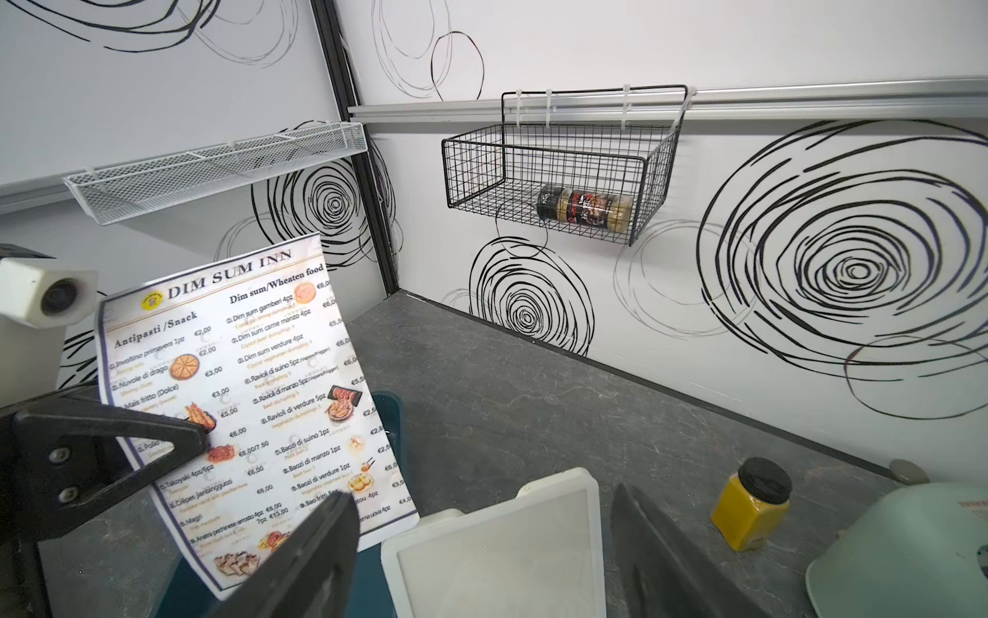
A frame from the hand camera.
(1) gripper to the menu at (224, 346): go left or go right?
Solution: left
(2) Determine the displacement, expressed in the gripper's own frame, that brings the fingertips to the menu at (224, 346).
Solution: left 16.3 cm, down 2.8 cm, forward 11.8 cm
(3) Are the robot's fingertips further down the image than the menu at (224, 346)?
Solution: yes
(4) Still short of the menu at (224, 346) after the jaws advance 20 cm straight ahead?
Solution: no
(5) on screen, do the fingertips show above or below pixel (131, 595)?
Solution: above
